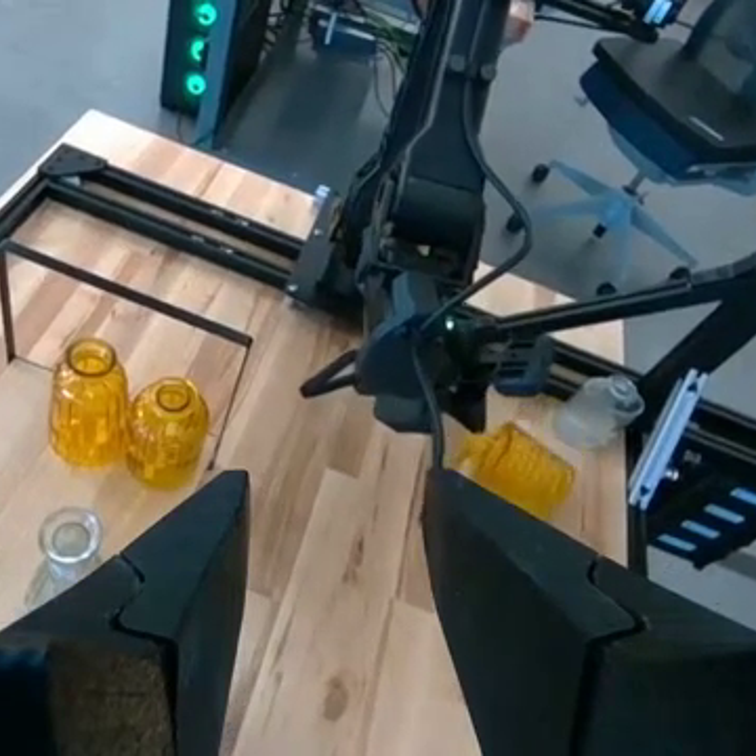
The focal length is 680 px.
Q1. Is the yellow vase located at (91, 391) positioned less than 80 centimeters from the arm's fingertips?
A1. yep

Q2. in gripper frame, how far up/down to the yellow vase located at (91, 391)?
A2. down 11.8 centimeters

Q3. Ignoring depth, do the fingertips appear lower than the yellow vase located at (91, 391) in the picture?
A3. yep

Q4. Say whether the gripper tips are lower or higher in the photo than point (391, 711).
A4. higher

